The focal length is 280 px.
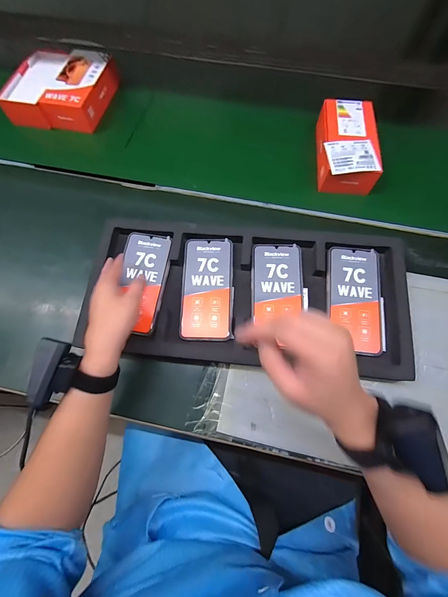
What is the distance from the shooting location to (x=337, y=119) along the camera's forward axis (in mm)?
523

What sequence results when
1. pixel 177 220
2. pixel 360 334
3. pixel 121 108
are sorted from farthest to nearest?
1. pixel 121 108
2. pixel 177 220
3. pixel 360 334

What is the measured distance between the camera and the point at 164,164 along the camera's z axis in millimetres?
673

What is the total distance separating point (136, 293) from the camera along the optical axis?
1.181 feet

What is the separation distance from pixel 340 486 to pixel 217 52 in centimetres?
97.9

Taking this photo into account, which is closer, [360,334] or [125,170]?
[360,334]

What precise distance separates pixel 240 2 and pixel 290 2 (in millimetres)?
216

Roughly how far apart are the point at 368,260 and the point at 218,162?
481mm

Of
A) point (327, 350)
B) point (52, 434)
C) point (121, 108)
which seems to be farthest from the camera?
point (121, 108)

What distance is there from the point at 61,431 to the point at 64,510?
0.092m

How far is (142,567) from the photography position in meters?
0.321

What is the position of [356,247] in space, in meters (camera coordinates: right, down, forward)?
(0.213, -0.081, 0.450)

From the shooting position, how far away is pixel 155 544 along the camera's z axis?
0.346m

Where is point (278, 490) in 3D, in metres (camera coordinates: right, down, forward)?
(0.095, 0.333, 0.485)

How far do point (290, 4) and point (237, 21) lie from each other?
23.5 cm

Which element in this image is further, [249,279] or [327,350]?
[249,279]

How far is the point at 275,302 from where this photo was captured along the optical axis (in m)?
0.430

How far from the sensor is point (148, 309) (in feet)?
1.421

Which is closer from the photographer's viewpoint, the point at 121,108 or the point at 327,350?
the point at 327,350

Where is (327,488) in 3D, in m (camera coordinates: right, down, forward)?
(0.179, 0.328, 0.483)

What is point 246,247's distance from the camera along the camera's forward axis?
448 mm

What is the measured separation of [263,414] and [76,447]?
24.0 centimetres

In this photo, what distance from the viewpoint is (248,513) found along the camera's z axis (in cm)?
39.2
